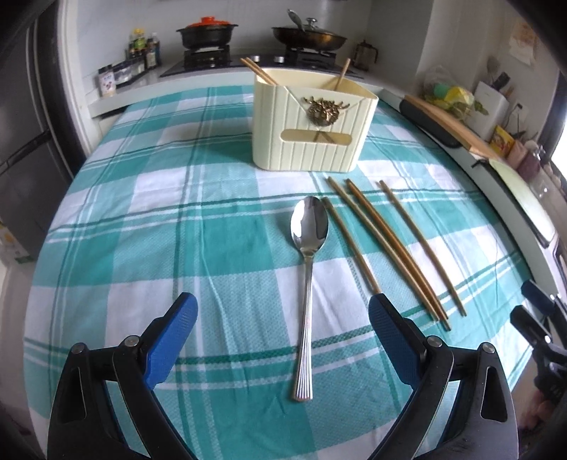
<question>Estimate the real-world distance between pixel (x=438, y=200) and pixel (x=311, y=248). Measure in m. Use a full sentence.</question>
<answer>The 3D distance between pixel (x=438, y=200) and pixel (x=311, y=248) comes to 0.274 m.</answer>
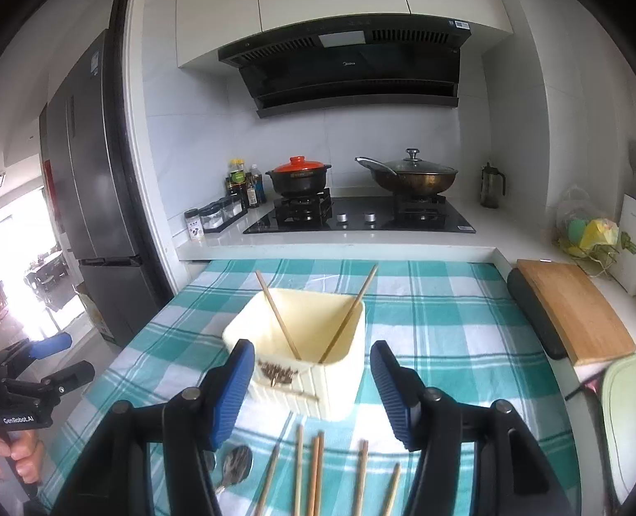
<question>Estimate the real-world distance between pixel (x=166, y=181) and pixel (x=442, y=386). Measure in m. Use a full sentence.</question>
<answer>The 3D distance between pixel (x=166, y=181) and pixel (x=442, y=386) comes to 0.973 m.</answer>
